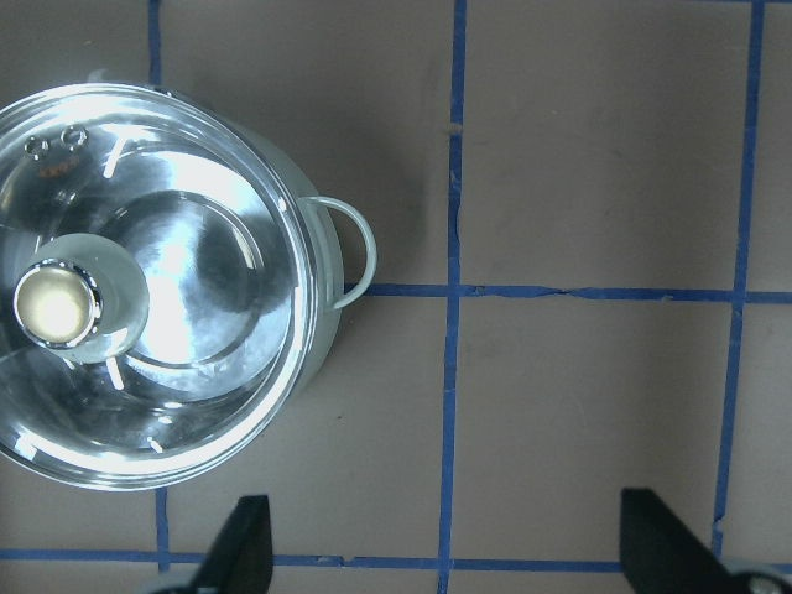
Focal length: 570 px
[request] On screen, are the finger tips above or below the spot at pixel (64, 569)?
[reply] above
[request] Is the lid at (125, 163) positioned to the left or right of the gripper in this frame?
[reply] left
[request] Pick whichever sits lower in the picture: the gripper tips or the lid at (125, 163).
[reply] the gripper tips
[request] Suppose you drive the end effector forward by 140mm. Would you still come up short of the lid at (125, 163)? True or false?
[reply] true
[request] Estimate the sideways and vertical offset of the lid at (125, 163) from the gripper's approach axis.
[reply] left 203mm, then up 128mm
